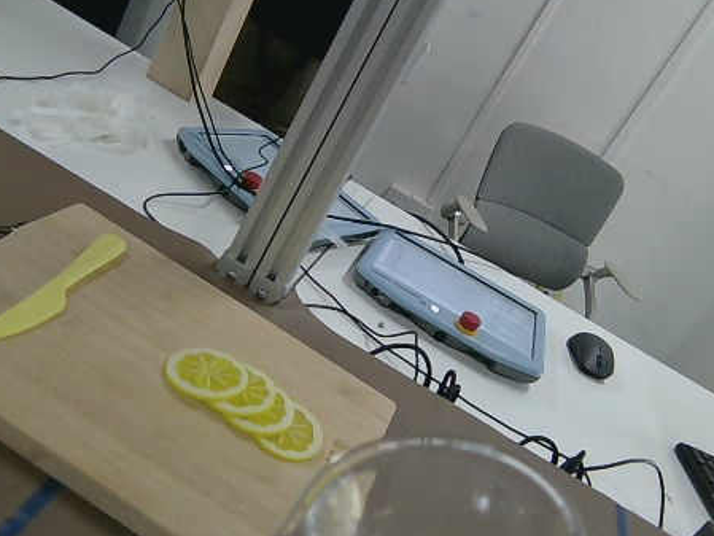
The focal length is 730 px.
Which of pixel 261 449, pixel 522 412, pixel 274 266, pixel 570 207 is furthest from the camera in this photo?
pixel 570 207

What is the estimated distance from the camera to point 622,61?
2.32 meters

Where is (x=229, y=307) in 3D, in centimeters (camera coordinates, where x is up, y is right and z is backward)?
(-3.3, -10.7, -62.5)

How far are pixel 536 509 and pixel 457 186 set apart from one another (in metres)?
2.41

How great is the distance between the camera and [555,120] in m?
2.44

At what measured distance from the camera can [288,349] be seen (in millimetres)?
615

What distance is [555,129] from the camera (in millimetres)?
2453

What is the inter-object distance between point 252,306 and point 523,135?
61.75 inches

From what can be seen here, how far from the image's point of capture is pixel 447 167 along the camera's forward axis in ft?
8.49

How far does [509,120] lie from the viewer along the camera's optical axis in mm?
2475

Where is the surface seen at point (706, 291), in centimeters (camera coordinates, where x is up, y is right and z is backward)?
(-8.2, 121.0, -253.7)

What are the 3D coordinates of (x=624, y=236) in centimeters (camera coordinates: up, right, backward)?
(11.0, 92.4, -253.2)

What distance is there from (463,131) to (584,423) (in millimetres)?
1658

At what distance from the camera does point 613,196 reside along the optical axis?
7.101 feet

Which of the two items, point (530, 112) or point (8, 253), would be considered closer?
point (8, 253)

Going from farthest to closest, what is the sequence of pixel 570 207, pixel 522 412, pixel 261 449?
pixel 570 207 > pixel 522 412 > pixel 261 449

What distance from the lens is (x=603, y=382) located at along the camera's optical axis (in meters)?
1.16

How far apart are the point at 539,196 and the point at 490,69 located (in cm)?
53.9

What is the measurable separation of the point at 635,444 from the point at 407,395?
52.1cm

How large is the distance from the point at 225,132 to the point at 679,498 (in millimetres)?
849

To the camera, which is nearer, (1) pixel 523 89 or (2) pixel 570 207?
(2) pixel 570 207

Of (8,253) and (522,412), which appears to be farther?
(522,412)

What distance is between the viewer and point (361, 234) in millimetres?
1121
